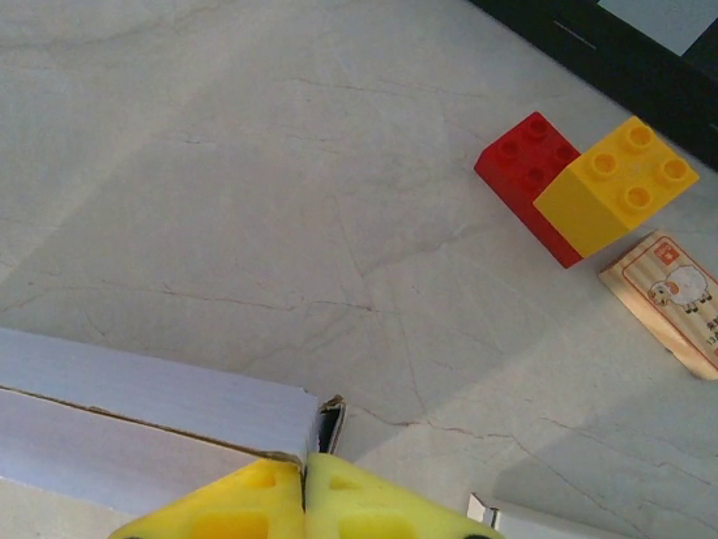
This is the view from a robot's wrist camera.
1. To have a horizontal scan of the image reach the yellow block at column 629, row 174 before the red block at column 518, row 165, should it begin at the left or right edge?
right
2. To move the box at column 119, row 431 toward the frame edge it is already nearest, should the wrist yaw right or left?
right
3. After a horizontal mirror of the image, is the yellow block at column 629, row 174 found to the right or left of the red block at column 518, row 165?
left
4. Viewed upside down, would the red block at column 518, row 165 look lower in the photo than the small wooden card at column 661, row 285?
yes
